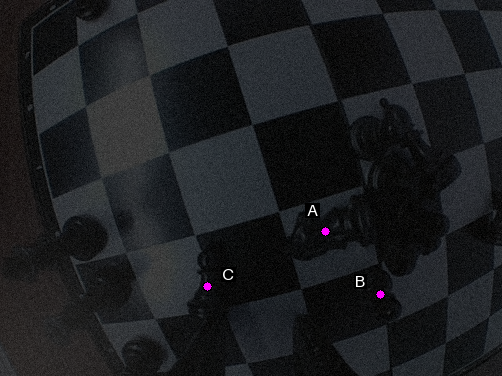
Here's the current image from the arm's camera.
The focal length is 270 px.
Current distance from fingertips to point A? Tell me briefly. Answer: Roughly 4.6 cm.
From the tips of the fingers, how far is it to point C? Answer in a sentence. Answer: It's 2.6 cm.
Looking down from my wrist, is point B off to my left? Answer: No.
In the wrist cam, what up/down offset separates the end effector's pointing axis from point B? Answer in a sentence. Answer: Go 1.9 cm up.
